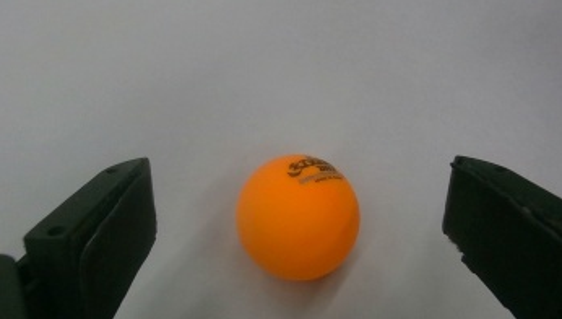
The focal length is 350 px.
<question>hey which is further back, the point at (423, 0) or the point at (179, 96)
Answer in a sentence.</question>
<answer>Depth comparison of the point at (423, 0) and the point at (179, 96): the farther is the point at (423, 0).</answer>
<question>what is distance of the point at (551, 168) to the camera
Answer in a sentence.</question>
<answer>Looking through the camera, the point at (551, 168) is about 6.6 inches away.</answer>
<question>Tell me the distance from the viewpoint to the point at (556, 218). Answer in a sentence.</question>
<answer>The distance between the lens and the point at (556, 218) is 2.5 inches.</answer>
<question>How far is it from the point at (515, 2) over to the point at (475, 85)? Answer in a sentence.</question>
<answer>The actual distance between the point at (515, 2) and the point at (475, 85) is close to 4.0 inches.</answer>
